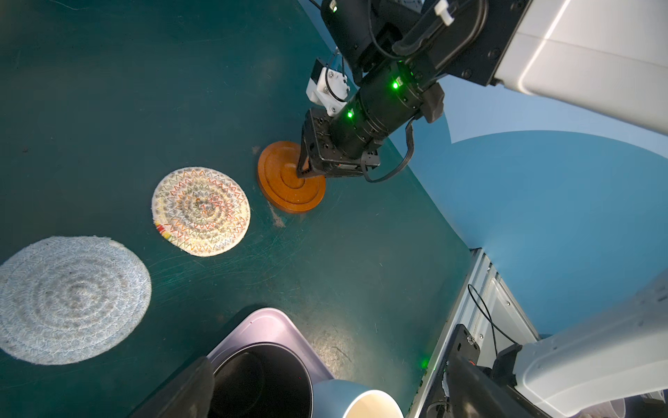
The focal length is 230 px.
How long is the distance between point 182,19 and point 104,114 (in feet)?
0.60

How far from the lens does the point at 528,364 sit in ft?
0.97

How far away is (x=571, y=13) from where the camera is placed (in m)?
0.12

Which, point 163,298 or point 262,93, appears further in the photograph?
point 262,93

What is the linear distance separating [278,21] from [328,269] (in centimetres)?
43.6

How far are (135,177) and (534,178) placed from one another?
61.6cm

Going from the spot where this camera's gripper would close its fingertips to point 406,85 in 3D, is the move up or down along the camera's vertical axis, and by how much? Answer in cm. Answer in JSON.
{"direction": "up", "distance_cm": 16.4}

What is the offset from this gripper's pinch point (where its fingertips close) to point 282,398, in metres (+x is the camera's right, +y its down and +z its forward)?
(-0.044, 0.101, 0.133)

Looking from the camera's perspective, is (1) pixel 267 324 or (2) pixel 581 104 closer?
(2) pixel 581 104

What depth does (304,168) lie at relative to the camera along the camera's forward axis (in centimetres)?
32.4

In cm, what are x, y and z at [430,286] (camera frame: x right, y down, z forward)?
(19.5, 10.0, 44.8)

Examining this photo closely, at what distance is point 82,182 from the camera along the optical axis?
9.26 inches

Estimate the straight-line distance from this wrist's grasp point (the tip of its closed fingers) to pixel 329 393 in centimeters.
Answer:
18.9

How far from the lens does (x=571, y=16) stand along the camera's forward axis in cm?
12.5

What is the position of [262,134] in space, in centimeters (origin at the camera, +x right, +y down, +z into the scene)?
(-10.1, -13.4, 35.2)

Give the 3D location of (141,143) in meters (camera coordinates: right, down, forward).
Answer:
(-0.217, -0.094, 0.270)

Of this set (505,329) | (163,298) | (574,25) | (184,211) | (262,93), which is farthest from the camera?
(505,329)

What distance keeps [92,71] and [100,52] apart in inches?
1.13

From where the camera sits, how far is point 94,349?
0.20m

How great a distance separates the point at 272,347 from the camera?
0.19 metres

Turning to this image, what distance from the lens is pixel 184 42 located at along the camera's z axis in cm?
32.9

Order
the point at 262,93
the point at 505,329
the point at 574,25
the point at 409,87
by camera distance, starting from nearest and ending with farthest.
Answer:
the point at 574,25 < the point at 409,87 < the point at 262,93 < the point at 505,329

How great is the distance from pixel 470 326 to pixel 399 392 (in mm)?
216

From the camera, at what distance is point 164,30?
0.32 meters

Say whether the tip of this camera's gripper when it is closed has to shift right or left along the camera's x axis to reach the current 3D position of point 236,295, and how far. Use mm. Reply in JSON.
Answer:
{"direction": "left", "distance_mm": 109}

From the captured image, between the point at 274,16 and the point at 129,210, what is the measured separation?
41.0 centimetres

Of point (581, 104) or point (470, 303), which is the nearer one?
point (581, 104)
